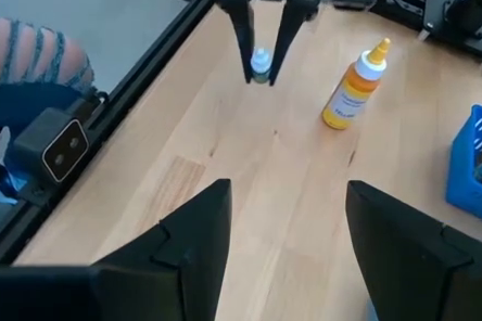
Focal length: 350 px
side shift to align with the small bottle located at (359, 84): 87 millimetres right
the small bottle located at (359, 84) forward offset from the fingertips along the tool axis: 247 millimetres
